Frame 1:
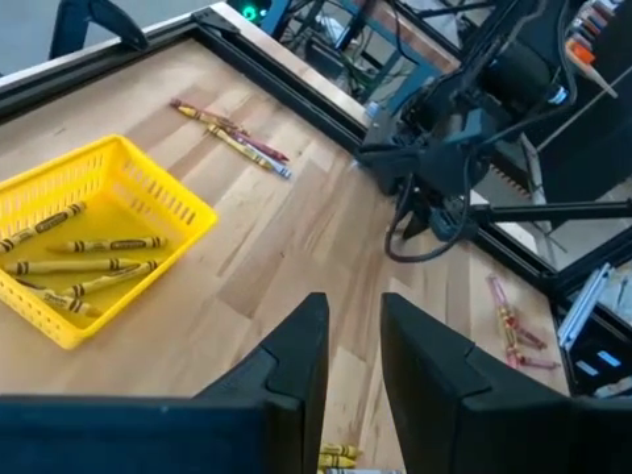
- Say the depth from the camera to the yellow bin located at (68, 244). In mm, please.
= 323
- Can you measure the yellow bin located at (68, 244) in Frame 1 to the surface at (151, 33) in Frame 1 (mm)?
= 358
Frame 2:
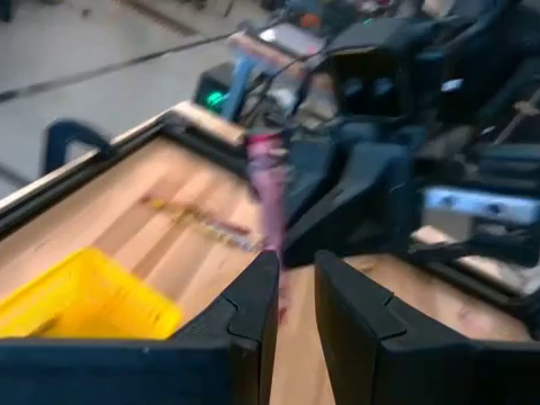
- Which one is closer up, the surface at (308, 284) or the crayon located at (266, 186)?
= crayon located at (266, 186)
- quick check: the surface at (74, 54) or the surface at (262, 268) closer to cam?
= surface at (262, 268)
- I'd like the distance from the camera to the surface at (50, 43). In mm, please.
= 2810
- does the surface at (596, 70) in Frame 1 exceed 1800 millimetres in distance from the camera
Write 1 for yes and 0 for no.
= 1
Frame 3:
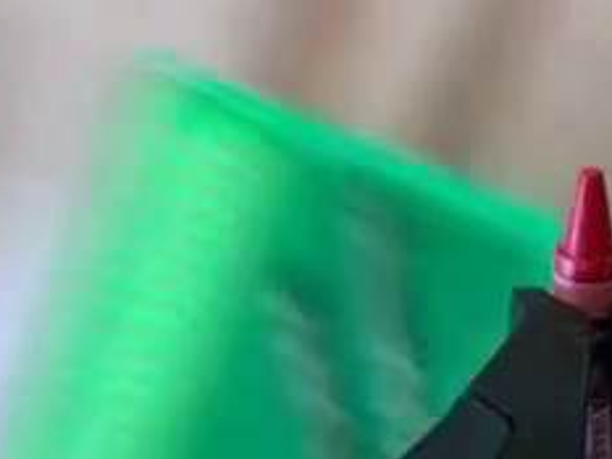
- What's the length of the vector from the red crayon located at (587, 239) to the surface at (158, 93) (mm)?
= 204
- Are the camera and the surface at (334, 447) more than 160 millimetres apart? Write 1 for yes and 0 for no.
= 1
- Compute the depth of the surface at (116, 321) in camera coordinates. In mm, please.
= 285
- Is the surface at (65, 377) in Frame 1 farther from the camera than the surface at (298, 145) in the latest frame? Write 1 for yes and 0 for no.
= 1
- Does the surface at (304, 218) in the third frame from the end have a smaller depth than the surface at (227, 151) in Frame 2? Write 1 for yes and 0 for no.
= 1
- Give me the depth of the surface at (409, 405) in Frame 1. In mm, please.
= 79
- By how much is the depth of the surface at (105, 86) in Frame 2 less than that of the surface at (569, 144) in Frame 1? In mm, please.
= 1286
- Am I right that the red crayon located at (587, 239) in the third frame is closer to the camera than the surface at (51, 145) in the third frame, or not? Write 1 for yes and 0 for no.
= 1
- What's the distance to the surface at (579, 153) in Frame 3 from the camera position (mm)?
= 228
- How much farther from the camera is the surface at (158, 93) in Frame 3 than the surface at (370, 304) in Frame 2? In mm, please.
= 207
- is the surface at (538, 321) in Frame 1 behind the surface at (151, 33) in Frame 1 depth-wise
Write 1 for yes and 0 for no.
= 1
